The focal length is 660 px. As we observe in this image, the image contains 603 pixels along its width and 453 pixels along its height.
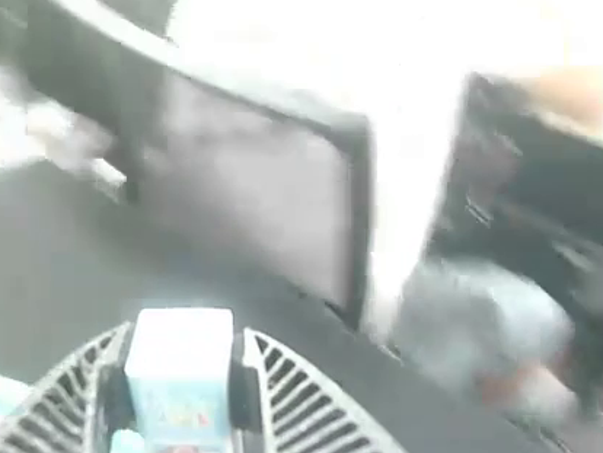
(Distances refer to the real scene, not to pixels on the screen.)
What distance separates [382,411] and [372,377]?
0.035 m

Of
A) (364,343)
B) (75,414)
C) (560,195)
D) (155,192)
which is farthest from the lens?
(560,195)

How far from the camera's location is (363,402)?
0.504 metres

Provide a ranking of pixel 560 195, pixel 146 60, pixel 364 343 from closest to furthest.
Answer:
pixel 364 343 → pixel 146 60 → pixel 560 195

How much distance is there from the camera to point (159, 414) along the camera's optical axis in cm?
11.6

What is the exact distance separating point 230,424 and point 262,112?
1.761 ft

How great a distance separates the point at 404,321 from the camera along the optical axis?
0.855 metres

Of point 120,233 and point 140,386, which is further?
point 120,233

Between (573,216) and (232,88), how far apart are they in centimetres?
108.8

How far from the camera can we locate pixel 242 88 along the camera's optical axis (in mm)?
642

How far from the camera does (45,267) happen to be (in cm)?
53.7

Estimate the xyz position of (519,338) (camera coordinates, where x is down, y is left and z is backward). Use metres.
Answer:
(0.179, -0.343, -1.093)

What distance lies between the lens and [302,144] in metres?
0.618

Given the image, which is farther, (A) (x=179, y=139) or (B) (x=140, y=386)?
(A) (x=179, y=139)

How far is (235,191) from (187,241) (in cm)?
12.5

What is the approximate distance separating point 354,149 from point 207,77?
183 mm

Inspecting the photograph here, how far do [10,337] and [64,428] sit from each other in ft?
1.329

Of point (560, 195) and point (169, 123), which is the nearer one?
point (169, 123)

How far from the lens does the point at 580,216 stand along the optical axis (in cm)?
151.2

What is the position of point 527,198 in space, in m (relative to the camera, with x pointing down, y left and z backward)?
(-0.059, -0.484, -1.493)

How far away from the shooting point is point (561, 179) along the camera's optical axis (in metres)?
1.468

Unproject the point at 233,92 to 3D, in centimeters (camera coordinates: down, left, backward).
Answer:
(-13.1, 6.6, -64.6)

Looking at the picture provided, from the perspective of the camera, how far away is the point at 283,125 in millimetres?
623
